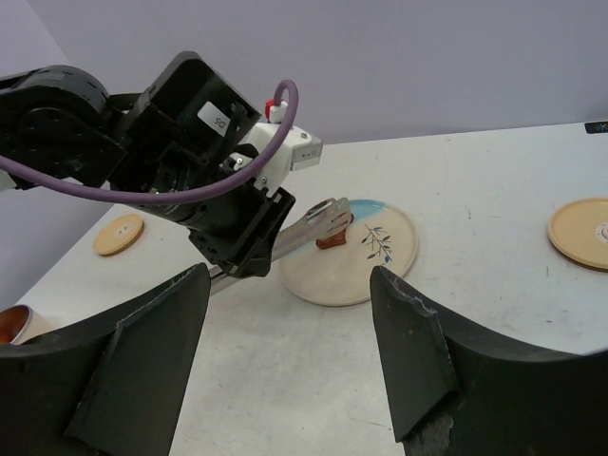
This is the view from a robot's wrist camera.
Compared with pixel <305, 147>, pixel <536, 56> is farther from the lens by 0.232 m.
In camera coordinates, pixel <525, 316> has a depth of 0.400 m.
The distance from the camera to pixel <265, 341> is 0.484 m.
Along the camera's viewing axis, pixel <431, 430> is 0.081 m out.
